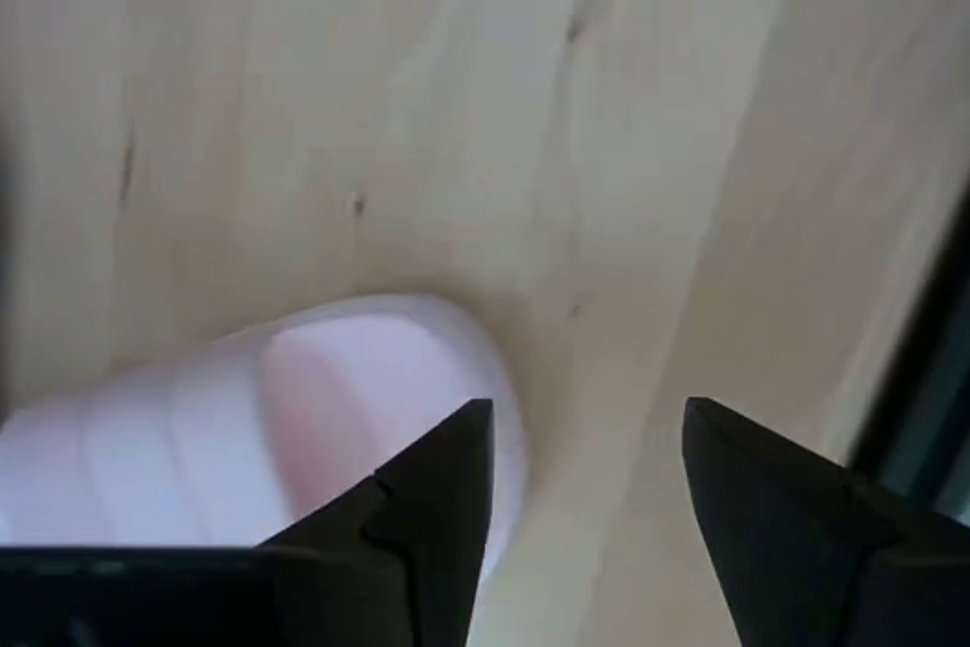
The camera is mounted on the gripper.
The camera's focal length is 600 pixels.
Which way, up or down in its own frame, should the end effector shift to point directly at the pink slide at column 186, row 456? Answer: Down.
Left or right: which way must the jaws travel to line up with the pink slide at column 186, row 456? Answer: Left.
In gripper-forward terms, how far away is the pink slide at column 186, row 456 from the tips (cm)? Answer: 2.7 cm.
